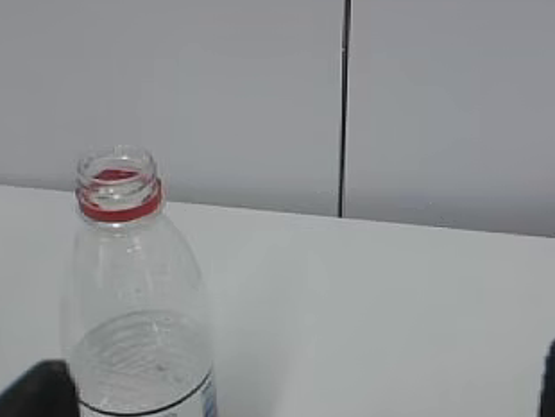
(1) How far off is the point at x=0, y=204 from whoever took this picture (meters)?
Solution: Around 0.732 m.
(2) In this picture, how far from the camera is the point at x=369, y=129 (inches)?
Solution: The point at x=369, y=129 sits about 26.5 in away.
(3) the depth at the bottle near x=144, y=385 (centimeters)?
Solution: It's 35.6 cm away.
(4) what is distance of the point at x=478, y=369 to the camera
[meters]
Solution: It's about 0.557 m away.
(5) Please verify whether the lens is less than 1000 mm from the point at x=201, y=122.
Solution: yes
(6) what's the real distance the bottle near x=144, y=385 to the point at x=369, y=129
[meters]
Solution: My estimate is 0.366 m.
